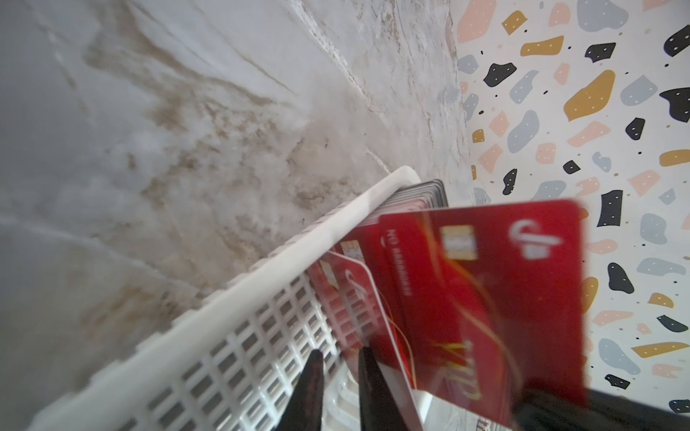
Which ways, and how much each, should the gripper shift so its fingertips land on the red VIP credit card at pixel (485,265)? Answer in a sentence.
It needs 1.7 inches right, 1.8 inches up and 0.2 inches back.
In the photo, does the white slotted basket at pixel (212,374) appear to the left of the hand?
Yes.
